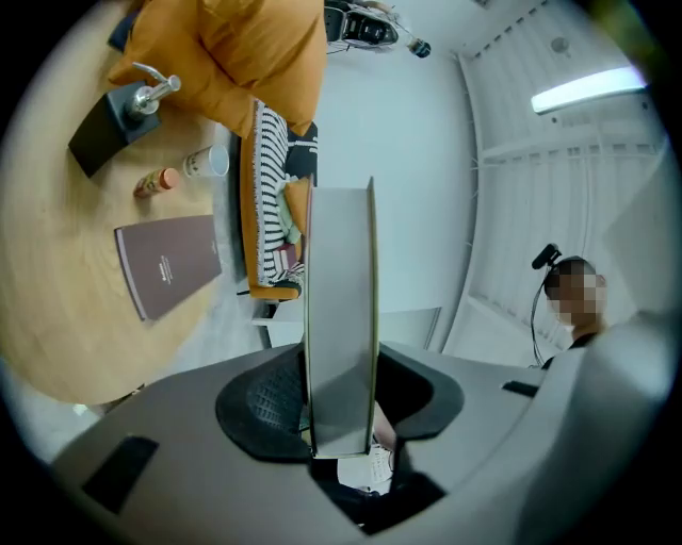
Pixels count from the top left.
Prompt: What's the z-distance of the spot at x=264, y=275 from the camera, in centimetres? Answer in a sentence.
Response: Along the camera's viewing axis, the spot at x=264, y=275 is 111.2 centimetres out.

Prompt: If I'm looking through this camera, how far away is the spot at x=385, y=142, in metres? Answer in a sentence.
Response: In this image, the depth of the spot at x=385, y=142 is roughly 1.499 metres.

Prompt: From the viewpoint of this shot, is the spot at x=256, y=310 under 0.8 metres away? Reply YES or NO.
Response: NO.

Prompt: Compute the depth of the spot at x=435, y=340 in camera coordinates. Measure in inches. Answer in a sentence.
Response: The depth of the spot at x=435, y=340 is 97.0 inches.

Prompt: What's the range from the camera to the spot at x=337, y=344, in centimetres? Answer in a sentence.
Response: Along the camera's viewing axis, the spot at x=337, y=344 is 8.2 centimetres out.

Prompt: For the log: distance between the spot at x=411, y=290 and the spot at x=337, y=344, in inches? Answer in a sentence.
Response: As the crow flies, the spot at x=411, y=290 to the spot at x=337, y=344 is 87.4 inches.

